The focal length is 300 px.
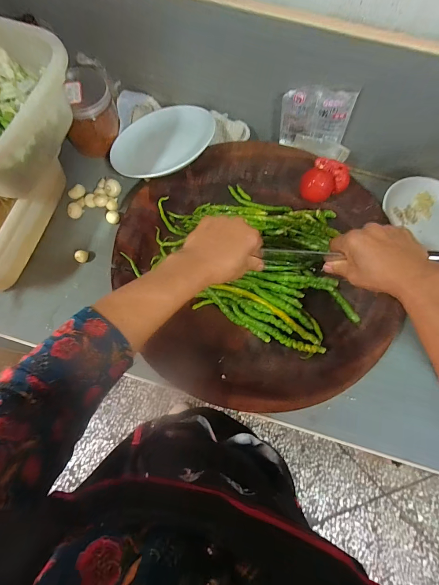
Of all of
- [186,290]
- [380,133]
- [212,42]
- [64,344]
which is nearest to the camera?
[64,344]

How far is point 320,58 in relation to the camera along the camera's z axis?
1.468ft

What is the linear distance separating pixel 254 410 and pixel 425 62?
1.800ft

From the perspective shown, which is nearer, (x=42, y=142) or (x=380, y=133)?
(x=42, y=142)

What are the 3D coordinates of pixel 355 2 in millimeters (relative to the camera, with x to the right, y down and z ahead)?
(170, -362, 373)

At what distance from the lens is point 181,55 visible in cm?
47.6

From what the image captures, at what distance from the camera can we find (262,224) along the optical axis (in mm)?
469

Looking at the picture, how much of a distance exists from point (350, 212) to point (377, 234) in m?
0.181

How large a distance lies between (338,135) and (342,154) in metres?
0.032

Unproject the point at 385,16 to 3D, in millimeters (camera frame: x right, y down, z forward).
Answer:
(207, -346, 373)

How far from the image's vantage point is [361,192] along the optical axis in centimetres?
50.2

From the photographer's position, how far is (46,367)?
9.28 inches

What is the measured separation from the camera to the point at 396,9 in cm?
36.5

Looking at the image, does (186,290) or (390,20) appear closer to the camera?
(186,290)

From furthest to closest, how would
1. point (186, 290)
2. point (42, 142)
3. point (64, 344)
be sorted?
1. point (42, 142)
2. point (186, 290)
3. point (64, 344)

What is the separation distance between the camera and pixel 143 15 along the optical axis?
44.3 cm

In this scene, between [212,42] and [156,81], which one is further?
[156,81]

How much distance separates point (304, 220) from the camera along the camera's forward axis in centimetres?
47.5

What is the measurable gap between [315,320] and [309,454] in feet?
2.980

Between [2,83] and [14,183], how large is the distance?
0.115 m

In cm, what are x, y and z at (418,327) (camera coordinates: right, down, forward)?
(19.4, 3.5, 29.0)

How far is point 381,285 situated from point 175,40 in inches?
18.66

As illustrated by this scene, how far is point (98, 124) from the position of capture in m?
0.509
